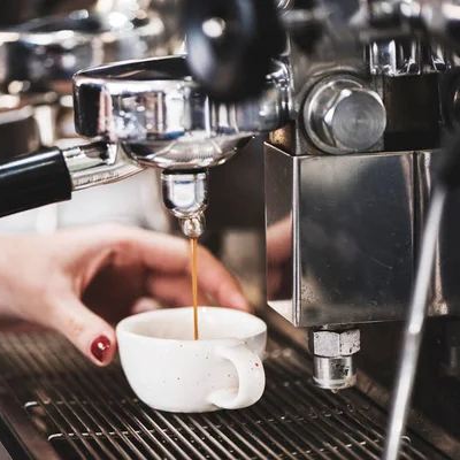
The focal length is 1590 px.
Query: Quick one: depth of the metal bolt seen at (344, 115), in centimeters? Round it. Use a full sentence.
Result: The estimated depth of the metal bolt seen at (344, 115) from the camera is 65 cm.
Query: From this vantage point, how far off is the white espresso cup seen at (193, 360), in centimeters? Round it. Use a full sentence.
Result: Along the camera's viewing axis, the white espresso cup seen at (193, 360) is 69 cm out.
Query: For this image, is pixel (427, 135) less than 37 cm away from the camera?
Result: No
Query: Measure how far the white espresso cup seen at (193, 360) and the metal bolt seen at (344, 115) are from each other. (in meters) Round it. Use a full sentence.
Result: In the real scene, the white espresso cup seen at (193, 360) and the metal bolt seen at (344, 115) are separated by 0.13 m, point to point.
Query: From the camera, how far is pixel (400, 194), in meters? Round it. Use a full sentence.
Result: Measured from the camera, pixel (400, 194) is 0.66 m away.
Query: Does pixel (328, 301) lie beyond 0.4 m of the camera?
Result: Yes
